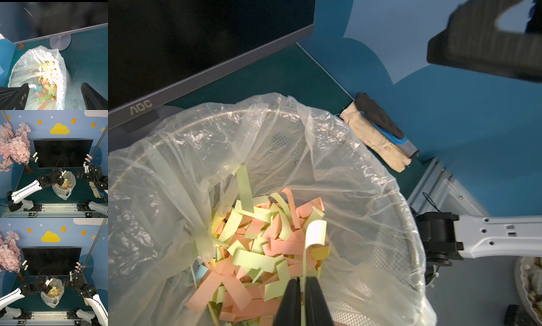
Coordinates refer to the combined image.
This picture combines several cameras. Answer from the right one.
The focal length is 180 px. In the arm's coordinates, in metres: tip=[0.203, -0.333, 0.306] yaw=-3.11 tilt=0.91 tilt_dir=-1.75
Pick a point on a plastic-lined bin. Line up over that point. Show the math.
Plastic-lined bin: at (132, 211)
Going straight down, the gripper lands at: (270, 270)
Gap right in the picture ≈ -0.100 m
Gap up in the picture ≈ 0.035 m
Picture right, in the arm's axes = (cos(yaw), sin(yaw)) = (cos(-3.11), sin(-3.11)) = (-1.000, -0.032)
Picture up, in the arm's axes = (-sin(yaw), cos(yaw)) = (0.032, -1.000)
Move = gap right × picture right + gap up × picture up = -0.100 × (-1.000, -0.032) + 0.035 × (0.032, -1.000) = (0.101, -0.032) m
Target = tip + move = (0.203, -0.333) + (0.101, -0.032) = (0.304, -0.365) m
Distance to move = √(0.101² + (-0.032)²) = 0.106 m
Lined up before moving (within 0.02 m)? 0.106 ≥ 0.02, so no
